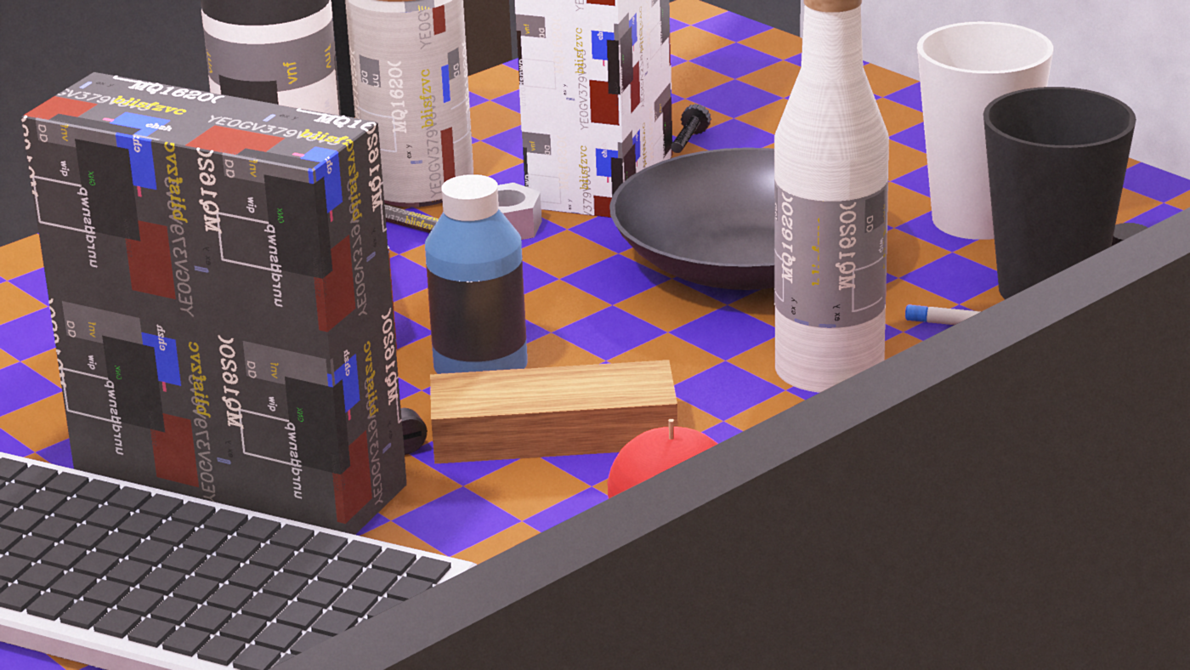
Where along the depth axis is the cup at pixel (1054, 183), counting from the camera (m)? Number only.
1.46
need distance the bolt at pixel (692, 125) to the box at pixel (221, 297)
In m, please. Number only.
0.52
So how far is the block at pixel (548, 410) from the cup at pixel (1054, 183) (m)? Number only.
0.31
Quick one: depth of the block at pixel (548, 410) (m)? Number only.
1.38
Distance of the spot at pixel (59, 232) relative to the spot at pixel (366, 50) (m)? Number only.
0.35
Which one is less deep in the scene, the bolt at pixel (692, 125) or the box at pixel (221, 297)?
box
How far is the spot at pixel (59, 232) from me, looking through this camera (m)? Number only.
1.32
